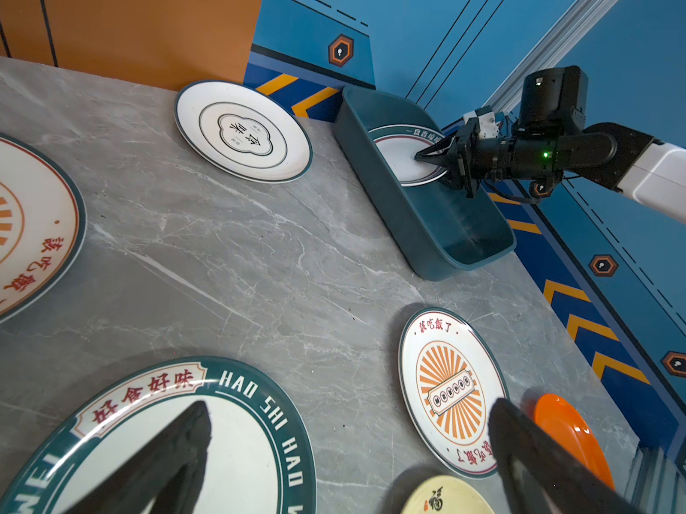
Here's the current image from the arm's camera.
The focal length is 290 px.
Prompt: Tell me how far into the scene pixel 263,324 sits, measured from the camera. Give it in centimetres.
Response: 29.0 centimeters

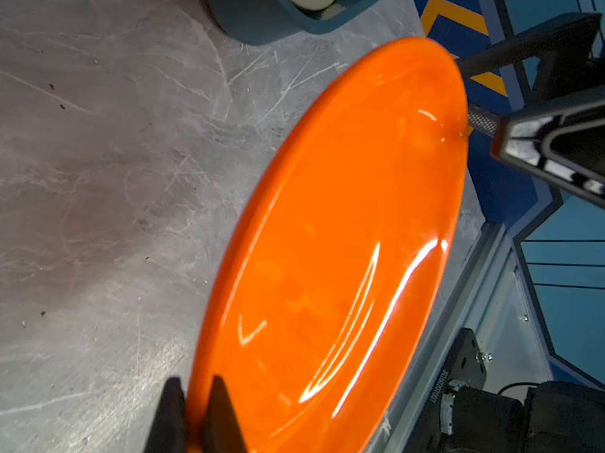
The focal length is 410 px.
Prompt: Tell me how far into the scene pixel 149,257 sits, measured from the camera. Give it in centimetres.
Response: 24.1 centimeters

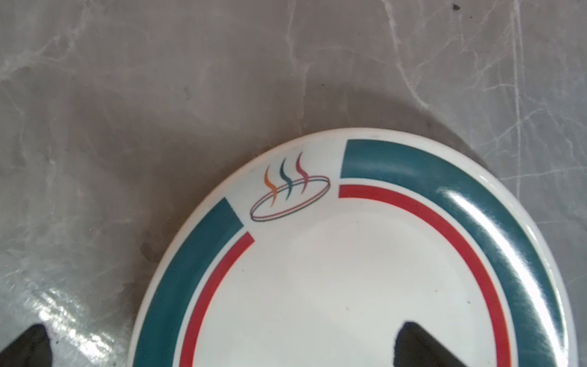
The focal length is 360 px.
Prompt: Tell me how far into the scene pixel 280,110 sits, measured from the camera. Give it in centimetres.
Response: 15.2 centimeters

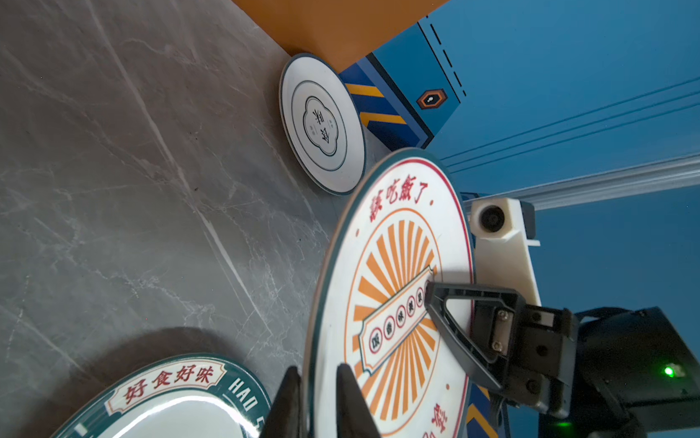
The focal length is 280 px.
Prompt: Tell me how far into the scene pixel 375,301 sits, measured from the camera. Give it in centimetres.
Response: 14.1 centimeters

